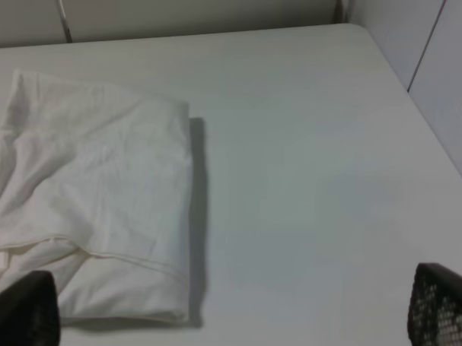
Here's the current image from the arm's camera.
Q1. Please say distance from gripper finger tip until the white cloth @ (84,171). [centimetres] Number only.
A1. 35.4

